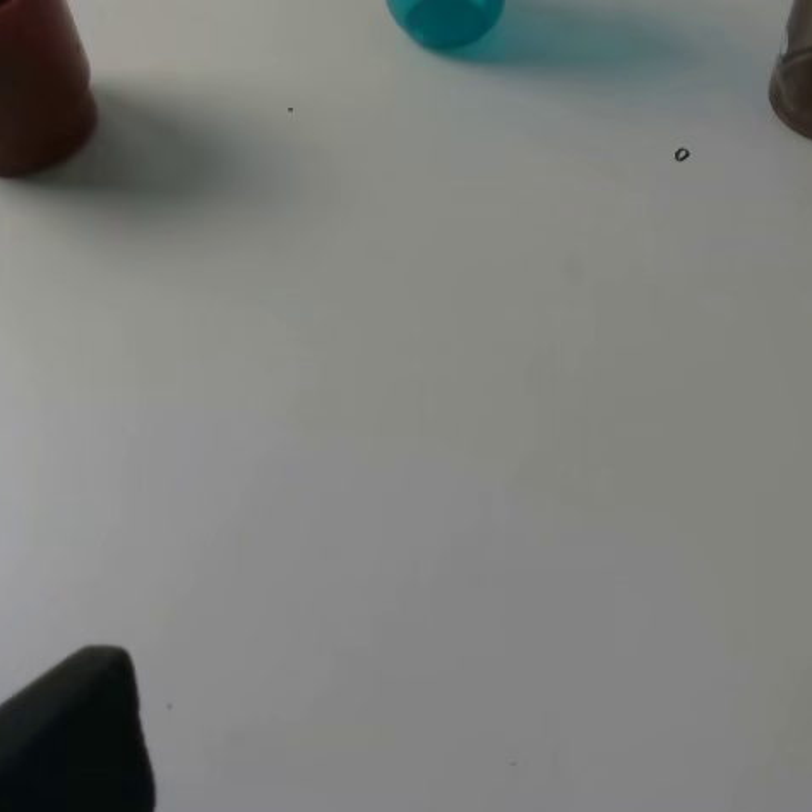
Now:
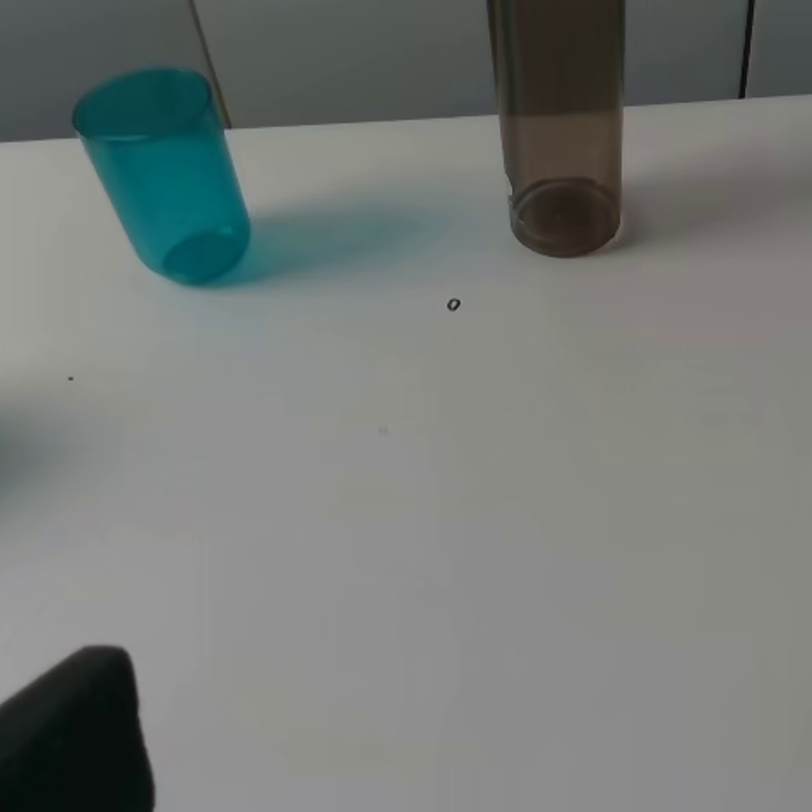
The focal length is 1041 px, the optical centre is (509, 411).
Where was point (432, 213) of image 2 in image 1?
[690, 45]
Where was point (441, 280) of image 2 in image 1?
[678, 122]
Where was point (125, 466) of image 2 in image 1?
[320, 217]
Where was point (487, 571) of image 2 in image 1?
[633, 440]
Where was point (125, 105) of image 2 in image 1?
out of view
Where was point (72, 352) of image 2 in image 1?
[297, 82]
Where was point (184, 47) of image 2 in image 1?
out of view
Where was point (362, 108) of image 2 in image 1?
out of view
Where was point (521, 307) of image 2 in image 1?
[750, 179]
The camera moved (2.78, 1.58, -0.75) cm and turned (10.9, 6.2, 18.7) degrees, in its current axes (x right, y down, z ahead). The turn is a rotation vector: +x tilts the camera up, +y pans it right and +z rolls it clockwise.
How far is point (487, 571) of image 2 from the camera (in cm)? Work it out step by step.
Same point in image 1: (633, 440)
Lens distortion: small
Corrected for the turn = (633, 440) rotated by (-10.9, -6.2, -18.7) degrees = (558, 613)
Disparity in x = 558 - 487 = 71 px
Pixels from centre = 558 - 509 = 49 px
Depth = (focal length * move right - pixels from centre * move ahead) / disparity = (1041 * 2.78 - 49 * (-0.75)) / 71 = (2893.98 - (-36.75)) / 71 = 2930.73 / 71 = 41.3 cm
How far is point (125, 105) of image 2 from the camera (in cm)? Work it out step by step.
Same point in image 1: out of view, so can't triangulate
Depth by eye ≈ 52.2 cm
